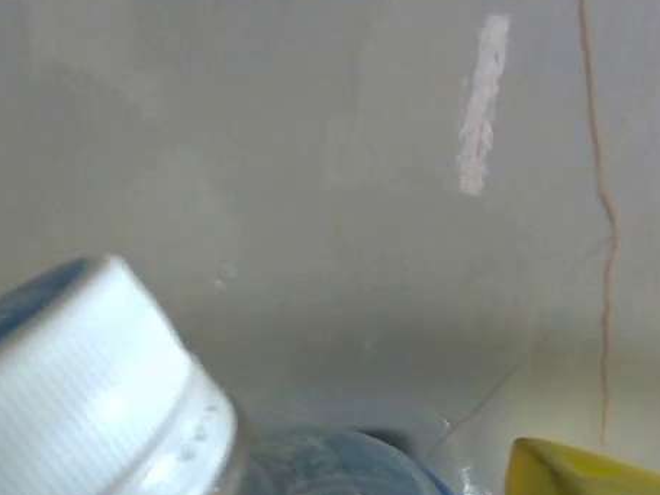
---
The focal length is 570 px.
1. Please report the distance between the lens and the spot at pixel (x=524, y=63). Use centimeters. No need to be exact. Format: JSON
{"answer_cm": 7}
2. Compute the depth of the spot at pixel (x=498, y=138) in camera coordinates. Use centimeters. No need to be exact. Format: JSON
{"answer_cm": 8}
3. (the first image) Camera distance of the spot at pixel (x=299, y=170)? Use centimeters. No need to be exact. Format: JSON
{"answer_cm": 8}
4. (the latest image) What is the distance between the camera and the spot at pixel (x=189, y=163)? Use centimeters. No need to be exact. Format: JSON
{"answer_cm": 7}
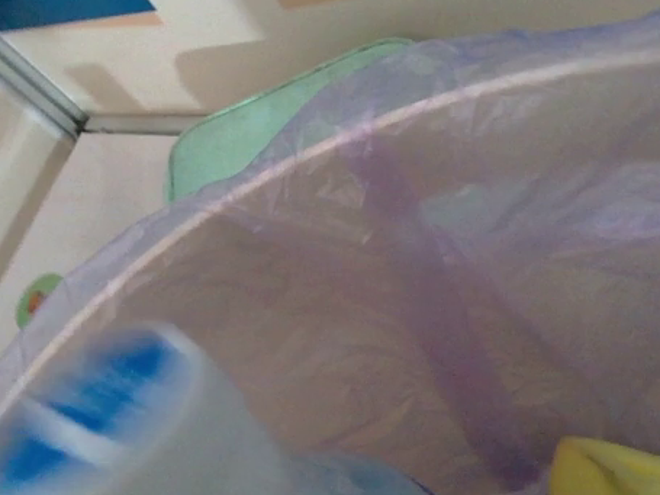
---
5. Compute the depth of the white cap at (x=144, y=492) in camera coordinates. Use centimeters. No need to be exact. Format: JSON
{"answer_cm": 7}
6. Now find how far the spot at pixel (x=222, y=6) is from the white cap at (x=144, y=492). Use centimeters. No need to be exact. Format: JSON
{"answer_cm": 47}
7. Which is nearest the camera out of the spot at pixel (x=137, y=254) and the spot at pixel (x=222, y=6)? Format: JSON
{"answer": "spot at pixel (x=137, y=254)"}
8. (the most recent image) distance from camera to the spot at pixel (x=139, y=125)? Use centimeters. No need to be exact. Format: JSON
{"answer_cm": 67}
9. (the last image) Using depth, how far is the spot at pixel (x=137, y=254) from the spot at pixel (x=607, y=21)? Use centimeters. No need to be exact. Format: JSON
{"answer_cm": 36}
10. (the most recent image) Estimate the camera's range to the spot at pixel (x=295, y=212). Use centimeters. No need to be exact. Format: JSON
{"answer_cm": 12}
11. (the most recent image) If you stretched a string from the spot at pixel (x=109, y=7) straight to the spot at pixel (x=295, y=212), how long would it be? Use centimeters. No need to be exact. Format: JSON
{"answer_cm": 50}
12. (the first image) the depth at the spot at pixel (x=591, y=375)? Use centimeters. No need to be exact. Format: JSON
{"answer_cm": 9}
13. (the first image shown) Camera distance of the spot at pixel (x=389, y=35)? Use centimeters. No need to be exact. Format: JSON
{"answer_cm": 7}
